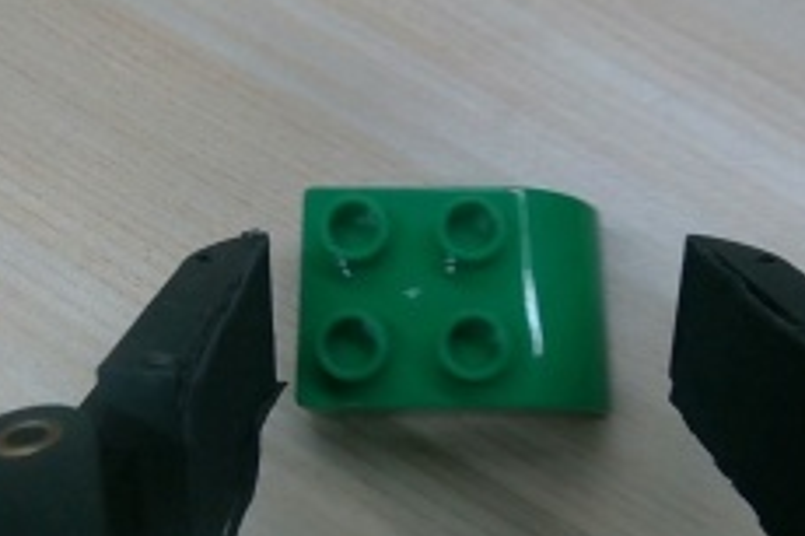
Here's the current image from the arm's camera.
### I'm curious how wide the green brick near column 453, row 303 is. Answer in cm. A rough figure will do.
3 cm

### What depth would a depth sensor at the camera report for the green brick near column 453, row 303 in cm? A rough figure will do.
11 cm

